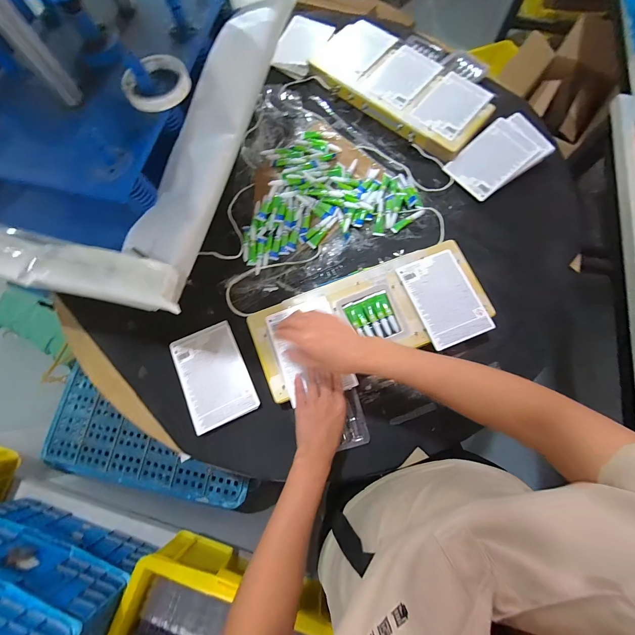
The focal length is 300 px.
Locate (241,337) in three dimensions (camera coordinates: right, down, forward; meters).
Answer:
(-0.145, 0.039, 0.574)

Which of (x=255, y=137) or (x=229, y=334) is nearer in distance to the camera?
(x=229, y=334)

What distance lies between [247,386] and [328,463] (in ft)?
0.665

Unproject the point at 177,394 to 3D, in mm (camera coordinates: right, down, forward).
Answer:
(-254, 139, 545)

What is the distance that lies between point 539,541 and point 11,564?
2.466 feet

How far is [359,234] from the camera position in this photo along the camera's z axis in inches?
24.93

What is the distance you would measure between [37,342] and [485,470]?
1.808m

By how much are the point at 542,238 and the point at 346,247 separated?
0.555 m

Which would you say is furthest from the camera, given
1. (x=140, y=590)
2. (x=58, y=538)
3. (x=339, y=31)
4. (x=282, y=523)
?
(x=339, y=31)

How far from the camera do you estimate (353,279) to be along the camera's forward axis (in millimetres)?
573

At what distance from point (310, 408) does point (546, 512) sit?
0.286m

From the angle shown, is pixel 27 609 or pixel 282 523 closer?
pixel 282 523

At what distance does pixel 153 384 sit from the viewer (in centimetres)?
55.2

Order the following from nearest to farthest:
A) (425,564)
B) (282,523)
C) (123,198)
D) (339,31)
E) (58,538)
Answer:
1. (425,564)
2. (282,523)
3. (123,198)
4. (58,538)
5. (339,31)

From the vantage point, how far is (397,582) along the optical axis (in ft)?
0.803

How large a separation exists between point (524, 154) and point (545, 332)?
76.9 centimetres

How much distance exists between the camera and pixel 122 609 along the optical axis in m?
0.509

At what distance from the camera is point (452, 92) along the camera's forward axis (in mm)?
674

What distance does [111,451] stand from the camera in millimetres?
838

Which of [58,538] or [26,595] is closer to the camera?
[26,595]

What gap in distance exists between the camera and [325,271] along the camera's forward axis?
2.016ft

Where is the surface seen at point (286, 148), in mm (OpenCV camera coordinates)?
(-69, -381, 678)

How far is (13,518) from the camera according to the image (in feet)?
1.912
